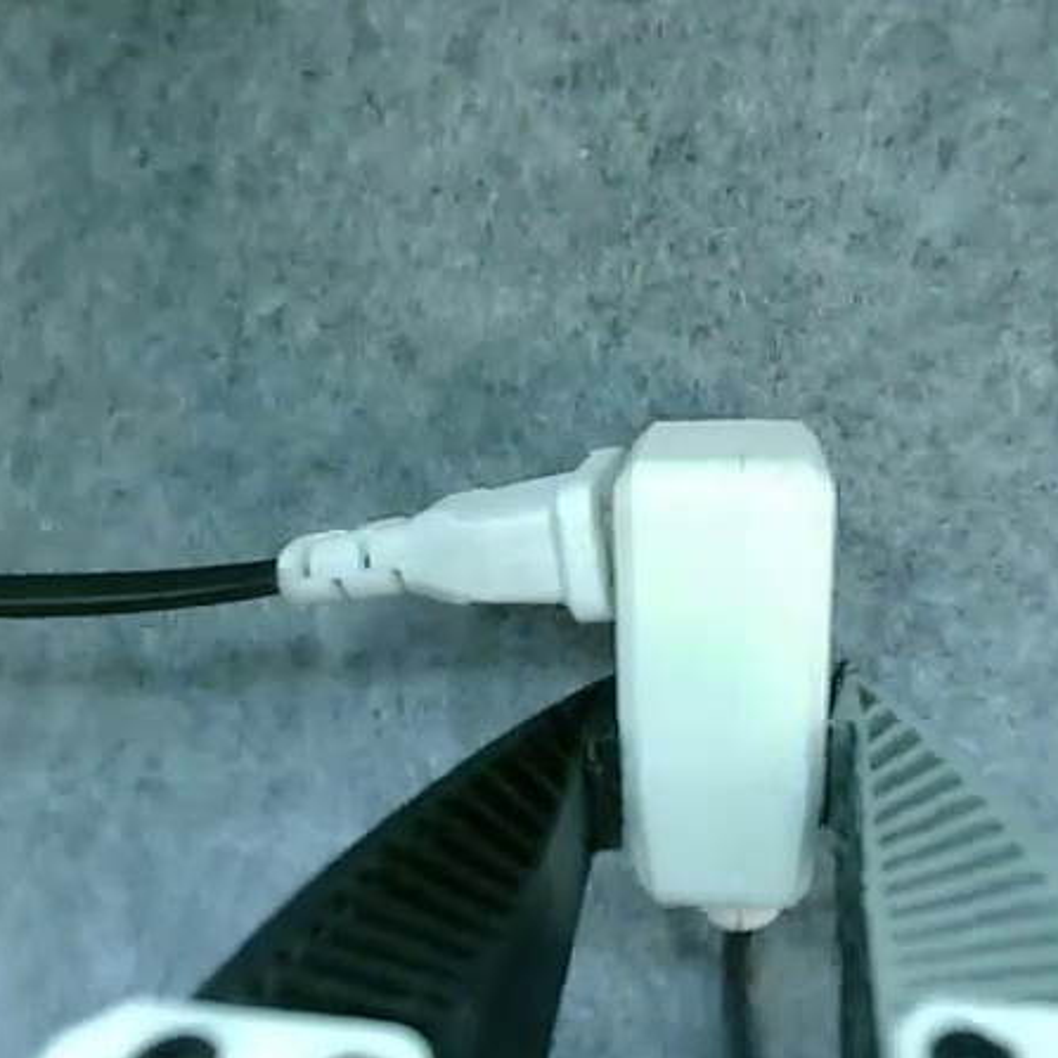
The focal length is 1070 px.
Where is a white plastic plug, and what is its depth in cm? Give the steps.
Pixel: (725, 507)
Edge pixels: (618, 675), (829, 675)
Size in the image = 829 − 618 = 211 px
True size ≈ 2.2 cm
Distance from the camera = focal length × true size ÷ size in the image = 1070 × 2.2 ÷ 211 = 11.2 cm
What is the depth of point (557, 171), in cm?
13.9
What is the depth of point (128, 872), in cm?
16.4
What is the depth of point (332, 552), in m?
0.138
